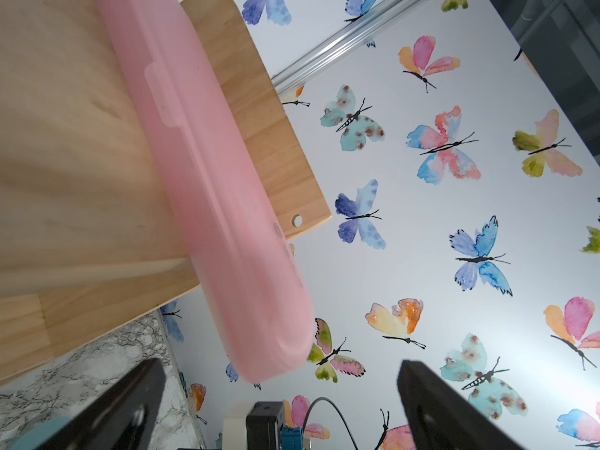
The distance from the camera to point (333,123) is 602 mm.
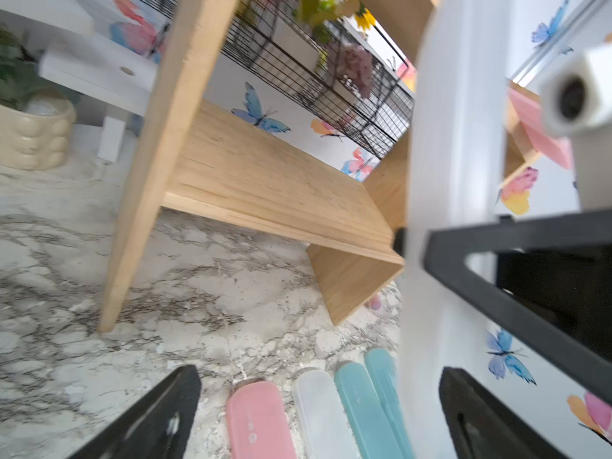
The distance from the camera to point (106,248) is 373 mm.
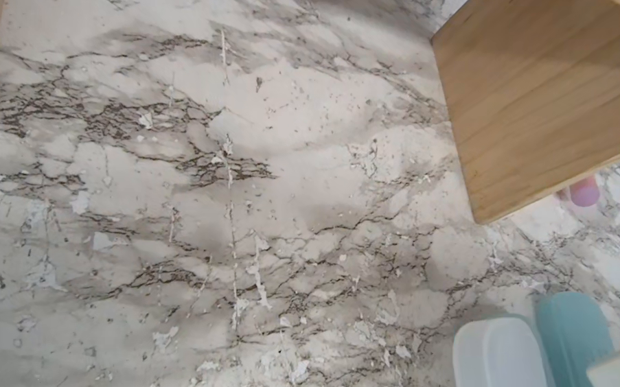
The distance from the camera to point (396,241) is 363 mm.
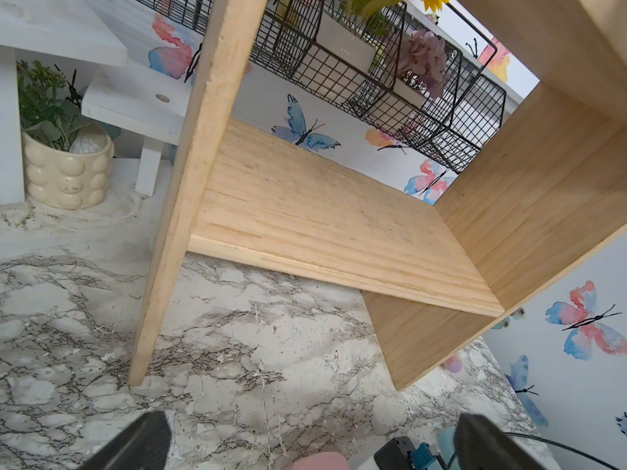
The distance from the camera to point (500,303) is 380 mm.
